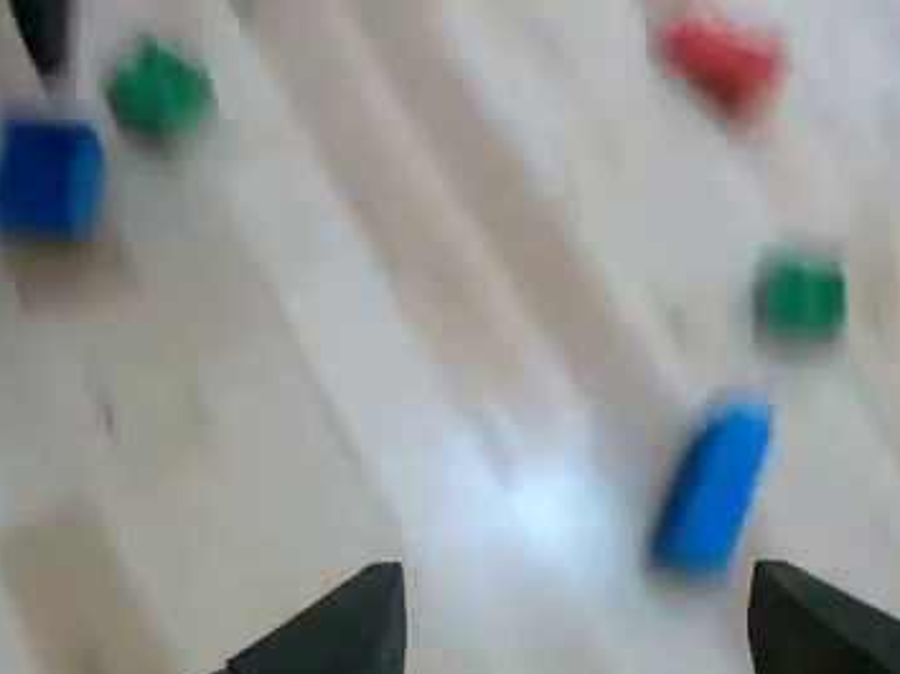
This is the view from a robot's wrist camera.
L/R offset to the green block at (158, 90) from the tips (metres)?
Best guess: 0.147 m left.
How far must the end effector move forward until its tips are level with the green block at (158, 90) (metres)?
The green block at (158, 90): 0.271 m.
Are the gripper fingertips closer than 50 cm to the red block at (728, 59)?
Yep.
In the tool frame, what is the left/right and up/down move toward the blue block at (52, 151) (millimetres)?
Move the gripper 183 mm left and 56 mm up.
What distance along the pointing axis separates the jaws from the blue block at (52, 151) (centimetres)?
Estimated 24.7 cm.
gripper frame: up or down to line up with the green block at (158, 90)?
Move up.
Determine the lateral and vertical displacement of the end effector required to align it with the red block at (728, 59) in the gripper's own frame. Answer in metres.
To center the red block at (728, 59) on the tool axis, the gripper moves 0.096 m right and 0.095 m up.
